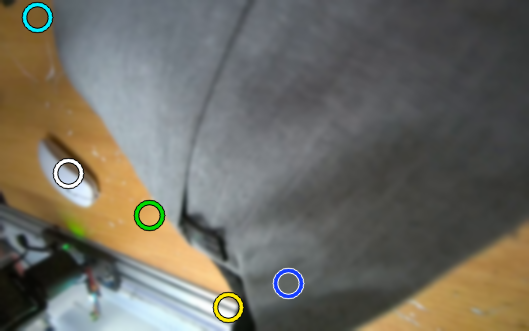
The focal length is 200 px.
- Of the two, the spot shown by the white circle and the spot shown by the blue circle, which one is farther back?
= spot shown by the white circle
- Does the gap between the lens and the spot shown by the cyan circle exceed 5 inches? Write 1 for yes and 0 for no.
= 1
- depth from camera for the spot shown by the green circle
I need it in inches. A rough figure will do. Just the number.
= 11
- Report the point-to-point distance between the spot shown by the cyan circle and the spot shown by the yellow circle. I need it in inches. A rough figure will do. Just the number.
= 16
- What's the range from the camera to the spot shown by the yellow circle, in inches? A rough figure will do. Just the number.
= 11
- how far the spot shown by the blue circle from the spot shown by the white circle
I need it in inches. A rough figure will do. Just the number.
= 13
